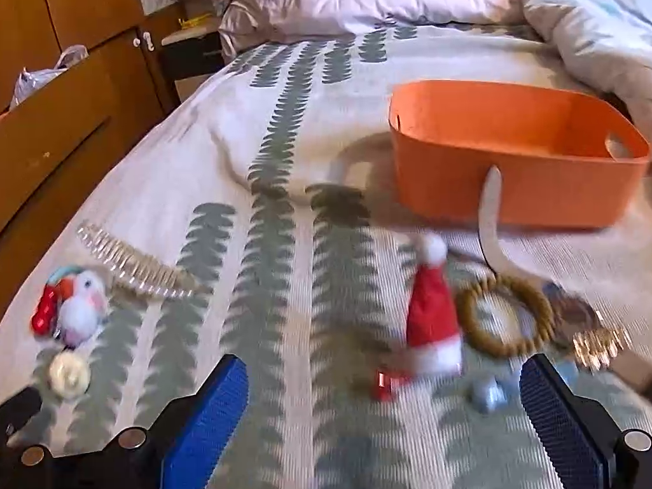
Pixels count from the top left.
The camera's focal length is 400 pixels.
Query: After spinning the image half a turn, is the red felt Santa hat seen at [433, 330] on the right-hand side?
a: no b: yes
Result: a
Query: Claim one: the red felt Santa hat seen at [433, 330] is longer than the orange basket seen at [571, 161]. Claim two: the red felt Santa hat seen at [433, 330] is shorter than the orange basket seen at [571, 161]. Which one can be rejected, claim two or claim one?
a: claim one b: claim two
Result: a
Query: Which border of the image, right or left, is nearer to the orange basket seen at [571, 161]?
a: left b: right
Result: b
Query: Should someone behind the camera, looking the same way, grab the orange basket seen at [571, 161] with their left or right hand if they want to reach across their body?
a: right b: left
Result: b
